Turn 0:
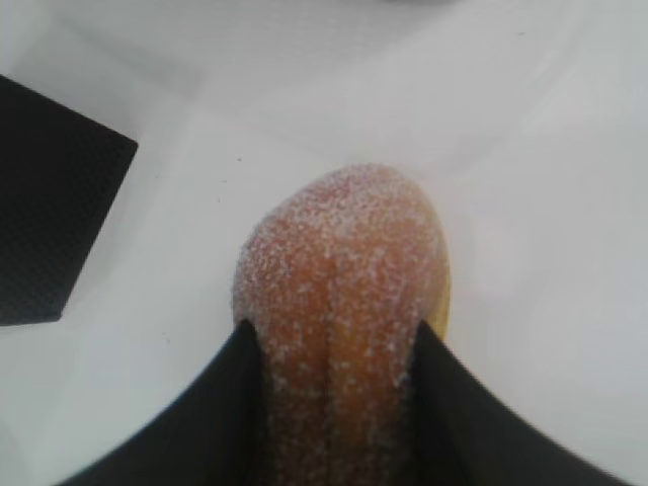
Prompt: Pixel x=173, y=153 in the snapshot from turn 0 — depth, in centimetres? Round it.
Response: ~18 centimeters

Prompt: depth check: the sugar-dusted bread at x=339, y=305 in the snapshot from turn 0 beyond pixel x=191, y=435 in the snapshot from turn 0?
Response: Yep

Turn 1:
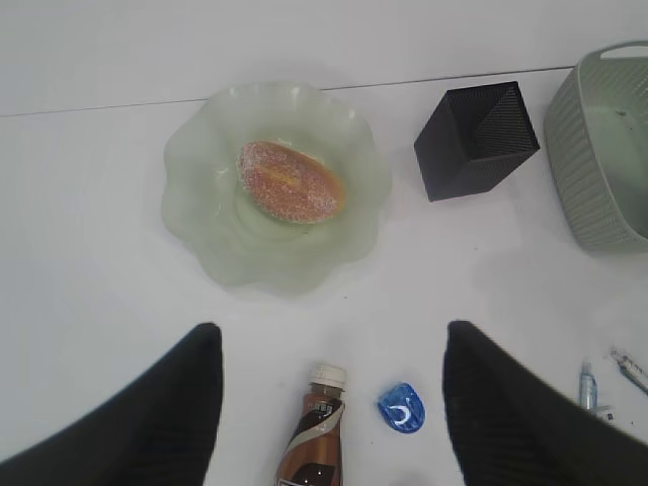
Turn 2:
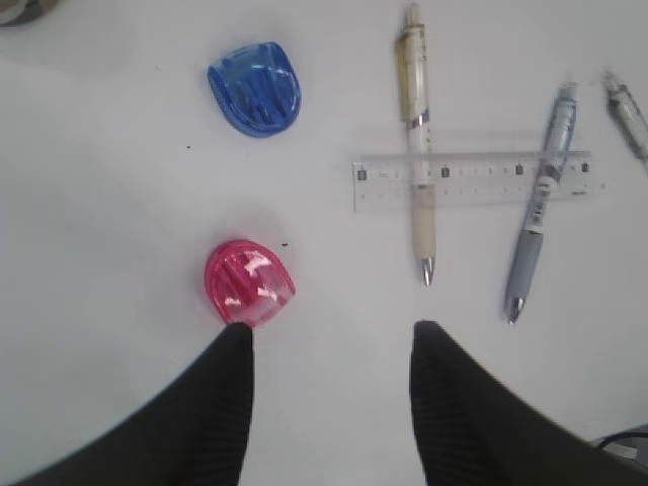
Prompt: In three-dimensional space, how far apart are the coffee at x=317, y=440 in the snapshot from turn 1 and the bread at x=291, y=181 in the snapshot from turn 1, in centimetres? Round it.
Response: ~23 centimeters

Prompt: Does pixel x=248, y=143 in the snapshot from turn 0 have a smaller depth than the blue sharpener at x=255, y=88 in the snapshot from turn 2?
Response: Yep

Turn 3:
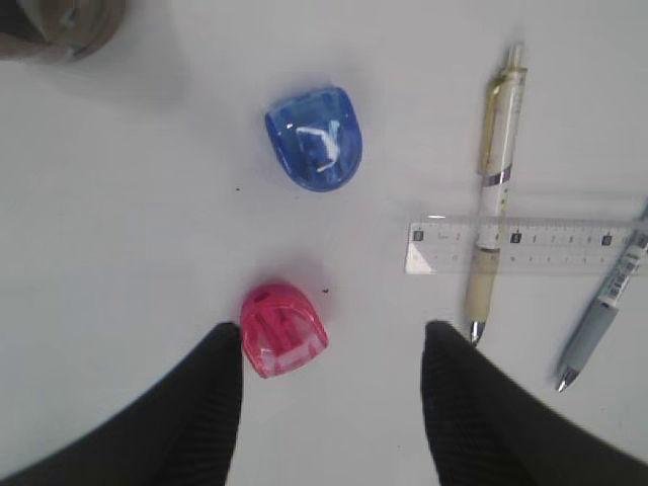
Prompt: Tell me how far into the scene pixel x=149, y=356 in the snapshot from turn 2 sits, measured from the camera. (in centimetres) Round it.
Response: ~23 centimeters

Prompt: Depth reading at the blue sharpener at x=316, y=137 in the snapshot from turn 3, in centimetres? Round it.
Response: ~20 centimeters

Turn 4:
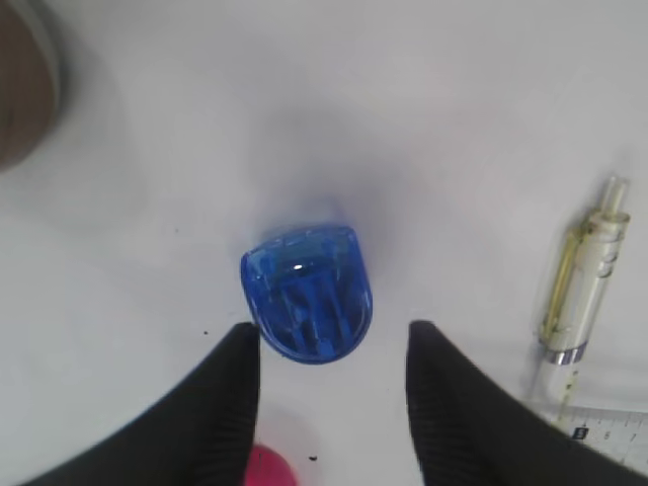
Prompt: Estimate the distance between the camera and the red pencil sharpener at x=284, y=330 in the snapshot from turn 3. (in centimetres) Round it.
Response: ~23 centimeters

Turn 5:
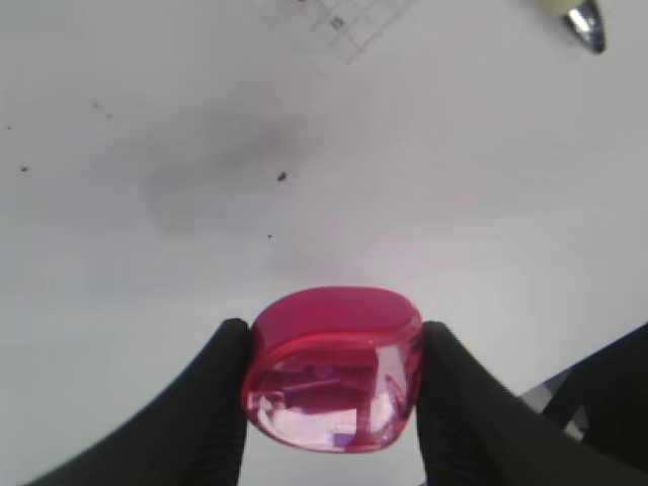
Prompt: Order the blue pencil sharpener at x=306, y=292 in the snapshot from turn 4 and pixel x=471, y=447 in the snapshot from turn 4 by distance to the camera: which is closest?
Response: Pixel x=471, y=447 in the snapshot from turn 4

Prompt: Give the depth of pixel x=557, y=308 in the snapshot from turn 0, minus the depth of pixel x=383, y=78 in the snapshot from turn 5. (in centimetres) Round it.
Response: 2 centimeters

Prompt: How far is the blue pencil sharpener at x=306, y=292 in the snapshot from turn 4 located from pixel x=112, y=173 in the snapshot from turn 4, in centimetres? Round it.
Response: ~7 centimeters

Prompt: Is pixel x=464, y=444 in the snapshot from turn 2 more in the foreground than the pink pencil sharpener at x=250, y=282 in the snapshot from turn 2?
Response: Yep

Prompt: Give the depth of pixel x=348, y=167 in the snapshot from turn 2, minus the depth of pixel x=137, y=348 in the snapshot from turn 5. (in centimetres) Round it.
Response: 9 centimeters

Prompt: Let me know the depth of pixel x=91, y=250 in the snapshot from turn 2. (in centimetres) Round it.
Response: ~22 centimeters

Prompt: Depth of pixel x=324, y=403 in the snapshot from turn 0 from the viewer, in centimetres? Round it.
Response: ~9 centimeters

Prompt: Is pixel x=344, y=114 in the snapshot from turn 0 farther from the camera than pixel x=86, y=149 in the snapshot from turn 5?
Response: Yep

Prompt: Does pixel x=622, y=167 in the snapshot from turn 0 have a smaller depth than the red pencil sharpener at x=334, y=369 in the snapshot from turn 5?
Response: Nope

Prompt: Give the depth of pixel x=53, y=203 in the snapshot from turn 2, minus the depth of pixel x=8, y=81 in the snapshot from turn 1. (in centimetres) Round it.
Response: -32 centimeters

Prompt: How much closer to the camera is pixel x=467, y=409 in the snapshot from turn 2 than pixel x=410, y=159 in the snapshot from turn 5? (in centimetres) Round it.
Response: 6 centimeters

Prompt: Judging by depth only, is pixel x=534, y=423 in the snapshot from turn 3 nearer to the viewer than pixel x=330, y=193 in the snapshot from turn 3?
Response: Yep

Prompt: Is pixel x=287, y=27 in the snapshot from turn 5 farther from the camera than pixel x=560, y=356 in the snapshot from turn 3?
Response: Nope

